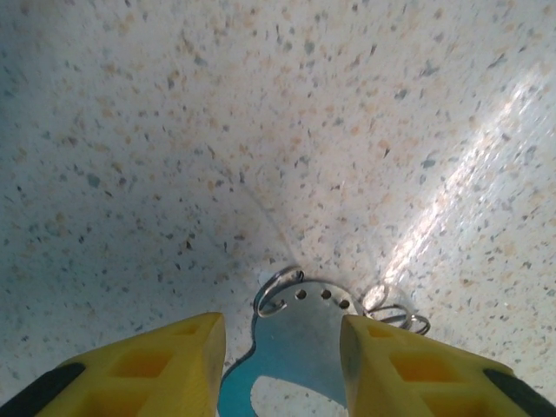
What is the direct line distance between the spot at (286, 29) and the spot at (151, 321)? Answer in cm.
11.6 cm.
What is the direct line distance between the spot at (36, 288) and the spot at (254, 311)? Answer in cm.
8.2 cm.
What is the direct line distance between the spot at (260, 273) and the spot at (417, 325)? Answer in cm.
6.8 cm.
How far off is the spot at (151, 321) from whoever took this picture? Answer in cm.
13.0 cm.
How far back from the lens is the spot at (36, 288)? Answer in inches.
4.9 in.
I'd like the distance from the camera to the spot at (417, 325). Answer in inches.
5.4 in.
